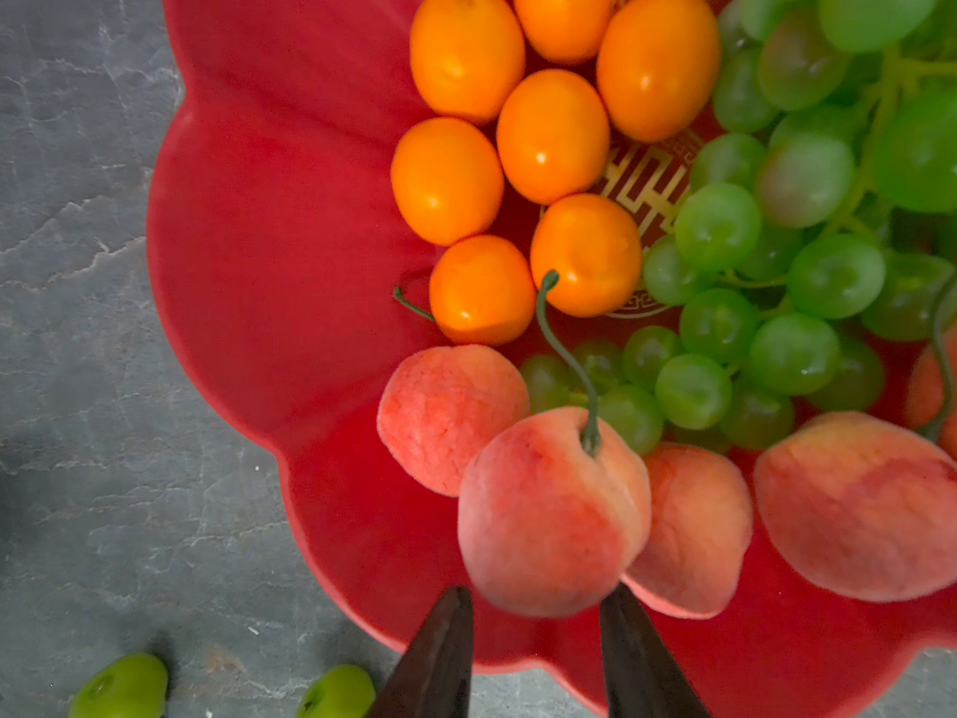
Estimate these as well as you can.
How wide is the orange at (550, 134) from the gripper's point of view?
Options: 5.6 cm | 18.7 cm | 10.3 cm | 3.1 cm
3.1 cm

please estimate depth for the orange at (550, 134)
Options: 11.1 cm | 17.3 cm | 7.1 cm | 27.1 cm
11.1 cm

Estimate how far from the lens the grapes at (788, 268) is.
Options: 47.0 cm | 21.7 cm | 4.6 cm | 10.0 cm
10.0 cm

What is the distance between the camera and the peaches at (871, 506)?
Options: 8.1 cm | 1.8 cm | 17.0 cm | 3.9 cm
8.1 cm

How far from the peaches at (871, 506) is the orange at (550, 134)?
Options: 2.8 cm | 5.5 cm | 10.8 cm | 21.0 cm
10.8 cm

